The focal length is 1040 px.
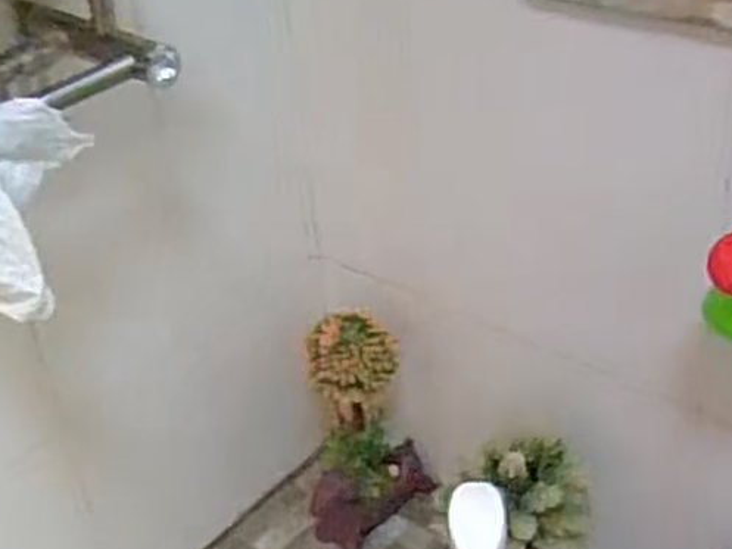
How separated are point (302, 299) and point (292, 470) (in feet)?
0.557

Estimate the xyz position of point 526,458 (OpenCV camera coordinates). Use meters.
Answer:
(0.121, 0.138, 0.782)

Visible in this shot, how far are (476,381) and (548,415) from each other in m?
0.070

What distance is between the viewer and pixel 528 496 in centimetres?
76.5

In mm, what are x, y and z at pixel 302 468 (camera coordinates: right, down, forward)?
(-61, 186, 998)

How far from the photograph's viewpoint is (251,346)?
0.913m

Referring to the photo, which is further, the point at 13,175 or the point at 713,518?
the point at 713,518

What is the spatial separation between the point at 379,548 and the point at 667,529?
0.838 feet

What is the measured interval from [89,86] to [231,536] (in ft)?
1.671

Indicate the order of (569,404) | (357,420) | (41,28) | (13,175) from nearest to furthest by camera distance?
1. (13,175)
2. (41,28)
3. (569,404)
4. (357,420)

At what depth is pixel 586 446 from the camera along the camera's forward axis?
82.9cm

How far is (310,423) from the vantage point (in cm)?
102.0

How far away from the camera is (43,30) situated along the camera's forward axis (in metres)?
0.635

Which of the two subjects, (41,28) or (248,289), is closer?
(41,28)

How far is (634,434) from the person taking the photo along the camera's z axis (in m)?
0.808

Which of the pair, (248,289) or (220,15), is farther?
(248,289)

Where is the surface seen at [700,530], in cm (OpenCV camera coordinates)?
(25.2, 19.3, 78.5)

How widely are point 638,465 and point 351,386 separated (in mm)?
235

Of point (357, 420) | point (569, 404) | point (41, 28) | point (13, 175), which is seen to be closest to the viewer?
point (13, 175)

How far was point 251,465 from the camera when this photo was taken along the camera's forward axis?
962mm

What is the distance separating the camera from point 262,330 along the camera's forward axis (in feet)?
3.030

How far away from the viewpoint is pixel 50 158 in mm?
560

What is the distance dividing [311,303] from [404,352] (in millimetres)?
107
